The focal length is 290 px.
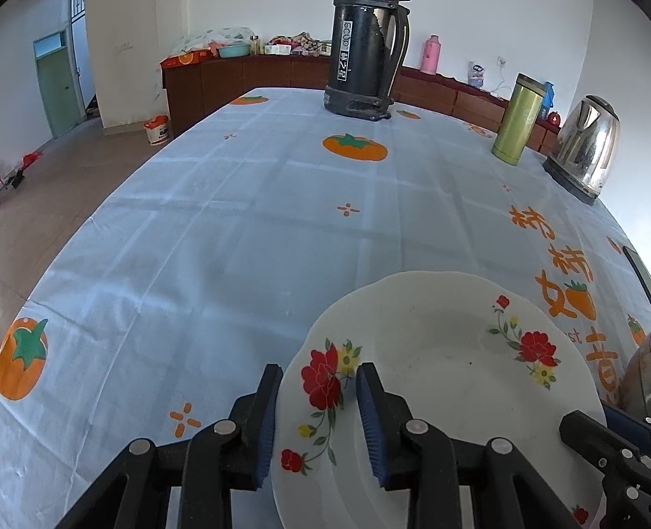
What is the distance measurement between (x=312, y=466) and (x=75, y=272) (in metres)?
0.26

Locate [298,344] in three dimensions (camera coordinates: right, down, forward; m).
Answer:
(-0.016, 0.048, 0.168)

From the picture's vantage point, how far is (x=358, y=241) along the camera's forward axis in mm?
237

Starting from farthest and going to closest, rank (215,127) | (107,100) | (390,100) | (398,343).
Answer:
(107,100) > (390,100) > (215,127) > (398,343)

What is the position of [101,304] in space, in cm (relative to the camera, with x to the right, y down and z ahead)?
(-17.3, 2.6, 17.2)

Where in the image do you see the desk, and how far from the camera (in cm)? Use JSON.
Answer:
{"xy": [240, 237], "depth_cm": 22.9}

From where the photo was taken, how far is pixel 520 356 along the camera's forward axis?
5.25 inches

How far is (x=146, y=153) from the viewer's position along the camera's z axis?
2.21 meters

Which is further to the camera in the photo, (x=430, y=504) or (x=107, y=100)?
(x=107, y=100)

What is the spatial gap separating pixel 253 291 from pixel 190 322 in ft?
0.16

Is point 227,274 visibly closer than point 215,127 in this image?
Yes

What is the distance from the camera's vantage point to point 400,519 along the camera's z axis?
8.5 centimetres

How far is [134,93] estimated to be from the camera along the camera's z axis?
7.511 ft

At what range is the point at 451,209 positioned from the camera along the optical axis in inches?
11.46

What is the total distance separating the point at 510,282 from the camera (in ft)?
0.73

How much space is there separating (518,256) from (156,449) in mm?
322

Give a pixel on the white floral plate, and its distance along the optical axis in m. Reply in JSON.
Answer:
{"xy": [446, 387], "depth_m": 0.132}

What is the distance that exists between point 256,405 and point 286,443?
18 mm

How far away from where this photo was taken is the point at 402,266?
8.74 inches
